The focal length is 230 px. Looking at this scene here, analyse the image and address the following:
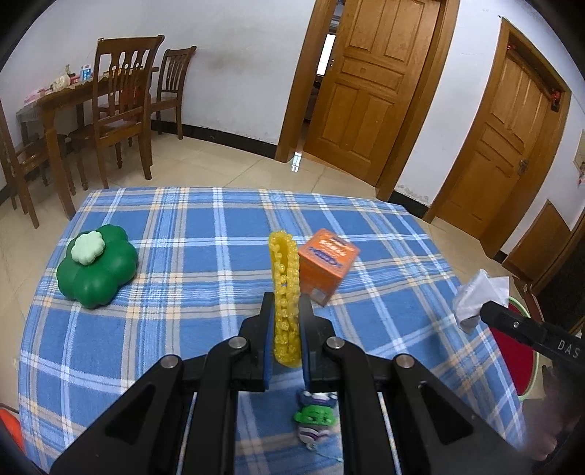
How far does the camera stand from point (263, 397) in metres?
0.132

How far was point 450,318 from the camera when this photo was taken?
0.717ft

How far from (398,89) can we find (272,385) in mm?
1925

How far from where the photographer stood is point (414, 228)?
1.170ft

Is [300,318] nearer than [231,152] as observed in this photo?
Yes

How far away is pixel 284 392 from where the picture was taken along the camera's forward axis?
138mm

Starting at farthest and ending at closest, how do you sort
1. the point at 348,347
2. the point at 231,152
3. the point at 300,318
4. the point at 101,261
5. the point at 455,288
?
the point at 231,152 → the point at 455,288 → the point at 101,261 → the point at 300,318 → the point at 348,347

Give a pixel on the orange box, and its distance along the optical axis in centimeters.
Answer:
(325,266), 18.0 centimeters

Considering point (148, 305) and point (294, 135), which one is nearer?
point (148, 305)

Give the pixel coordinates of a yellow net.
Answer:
[285,288]

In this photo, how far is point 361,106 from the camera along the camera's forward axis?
1551 mm

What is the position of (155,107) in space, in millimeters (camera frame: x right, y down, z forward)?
(-1053, -1058, 1301)

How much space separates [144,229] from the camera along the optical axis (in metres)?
0.221

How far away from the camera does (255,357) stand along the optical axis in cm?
7.3

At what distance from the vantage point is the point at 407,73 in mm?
1176

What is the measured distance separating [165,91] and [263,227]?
218.1 cm

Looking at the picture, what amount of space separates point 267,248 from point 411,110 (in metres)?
1.691

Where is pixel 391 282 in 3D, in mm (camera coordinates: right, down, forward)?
(120, 48, 245)

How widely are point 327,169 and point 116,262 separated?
1.874m
